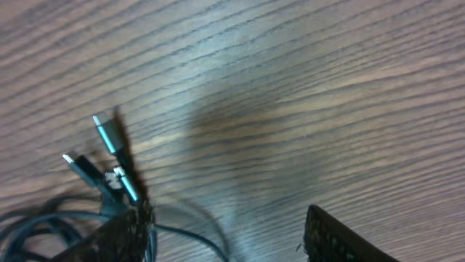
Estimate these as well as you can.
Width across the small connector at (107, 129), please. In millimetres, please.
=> 12 mm
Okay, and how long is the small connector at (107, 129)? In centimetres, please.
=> 3.1 cm
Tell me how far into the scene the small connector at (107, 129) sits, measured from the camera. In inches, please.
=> 6.7 in
